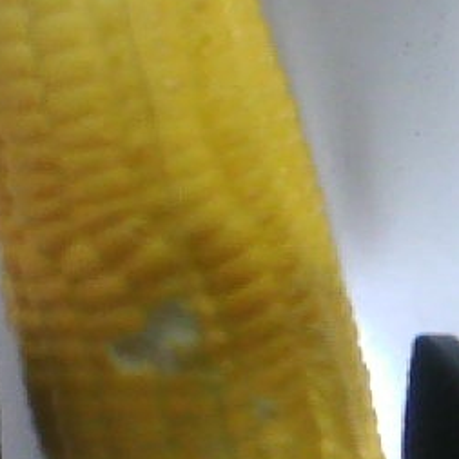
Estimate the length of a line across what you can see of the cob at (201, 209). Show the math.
Real size ≈ 4.0 cm
Edges: (2, 258), (316, 182)
Size in the image = sqrt((316 - 2)^2 + (258 - 182)^2) = 323 px
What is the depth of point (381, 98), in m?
0.149
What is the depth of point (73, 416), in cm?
10.8
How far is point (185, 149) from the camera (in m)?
0.100
